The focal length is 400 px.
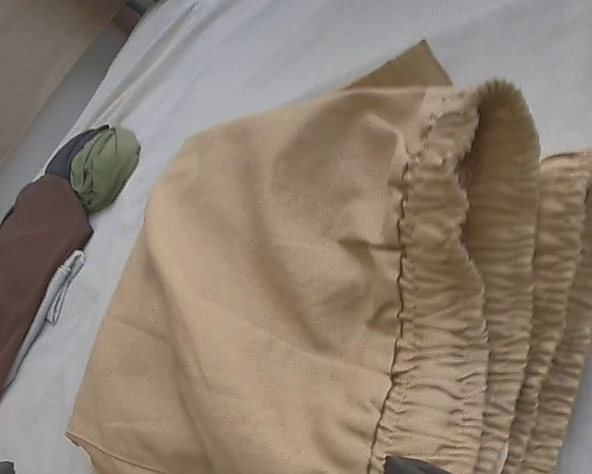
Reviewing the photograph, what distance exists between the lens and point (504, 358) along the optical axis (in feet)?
0.367

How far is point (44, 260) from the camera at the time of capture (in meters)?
0.399

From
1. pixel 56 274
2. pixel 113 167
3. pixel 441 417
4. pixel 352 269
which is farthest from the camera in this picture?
pixel 113 167

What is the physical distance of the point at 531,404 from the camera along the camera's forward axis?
10.4 centimetres

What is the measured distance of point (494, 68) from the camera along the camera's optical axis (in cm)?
20.0

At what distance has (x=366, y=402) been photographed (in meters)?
0.114

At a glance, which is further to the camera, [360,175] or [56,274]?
[56,274]

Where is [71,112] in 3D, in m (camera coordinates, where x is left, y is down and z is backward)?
(0.624, -0.372, -0.997)

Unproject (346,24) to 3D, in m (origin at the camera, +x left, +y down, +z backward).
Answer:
(-0.048, -0.176, -0.320)

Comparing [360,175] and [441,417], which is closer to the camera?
[441,417]

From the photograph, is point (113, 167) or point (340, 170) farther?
point (113, 167)

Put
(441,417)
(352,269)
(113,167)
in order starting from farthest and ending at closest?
(113,167) → (352,269) → (441,417)

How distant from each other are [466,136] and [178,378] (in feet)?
0.451

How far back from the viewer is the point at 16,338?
1.176 feet

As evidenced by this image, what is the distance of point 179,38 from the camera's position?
654mm

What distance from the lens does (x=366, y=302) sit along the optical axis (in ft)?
0.473

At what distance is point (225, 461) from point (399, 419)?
54mm

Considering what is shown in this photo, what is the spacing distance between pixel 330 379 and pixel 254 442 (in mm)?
32

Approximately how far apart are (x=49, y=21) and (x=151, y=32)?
376 millimetres

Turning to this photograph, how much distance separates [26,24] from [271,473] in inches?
51.19

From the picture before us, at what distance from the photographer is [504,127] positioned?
0.119 m

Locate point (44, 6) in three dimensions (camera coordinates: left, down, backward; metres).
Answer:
(0.715, -0.724, -0.956)

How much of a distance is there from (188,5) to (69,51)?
1.556 ft
